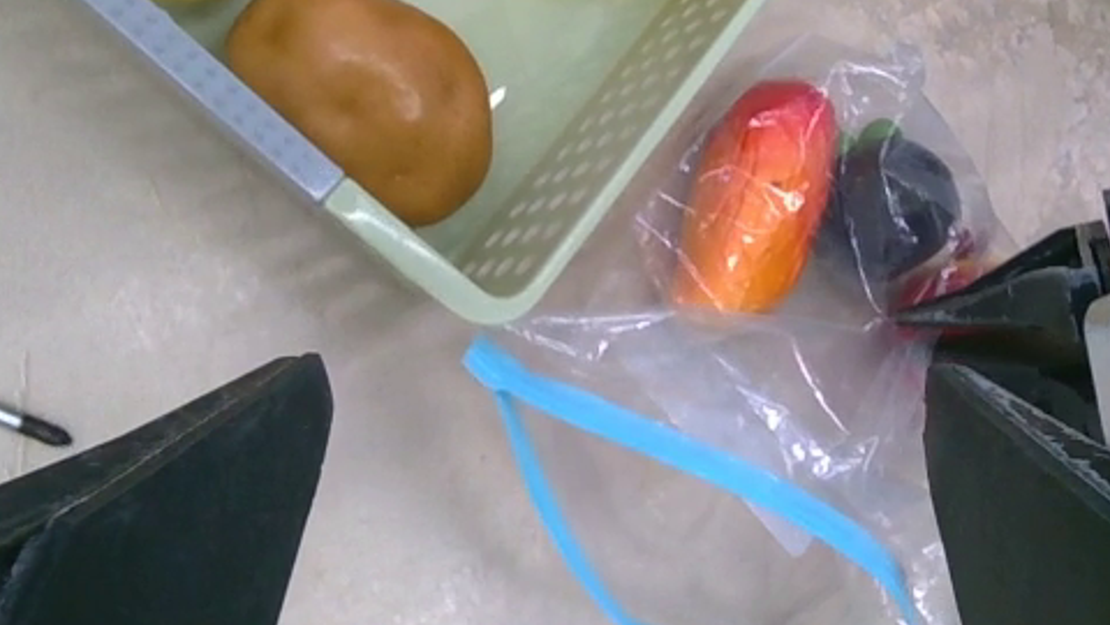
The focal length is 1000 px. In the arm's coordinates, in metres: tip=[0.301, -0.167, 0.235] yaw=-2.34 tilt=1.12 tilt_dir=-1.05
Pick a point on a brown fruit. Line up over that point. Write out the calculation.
Brown fruit: at (354, 65)
Going straight down, the gripper lands at: (317, 402)
Gap right in the image ≈ -0.008 m, after correcting for the viewing angle (in raw pixels, the point is right of the landing spot)
Gap up in the image ≈ 0.099 m
Image right, in the arm's axes = (cos(yaw), sin(yaw)) = (cos(-2.34), sin(-2.34)) = (-0.696, -0.718)
Image up, in the arm's axes = (-sin(yaw), cos(yaw)) = (0.718, -0.696)
Move = gap right · image right + gap up · image up = -0.008 · (-0.696, -0.718) + 0.099 · (0.718, -0.696) = (0.077, -0.063) m
Goal = tip + move = (0.301, -0.167) + (0.077, -0.063) = (0.378, -0.230) m
Length of the move = √(0.077² + (-0.063)²) = 0.099 m
Lined up to begin with (within 0.02 m)? 0.099 ≥ 0.02, so no
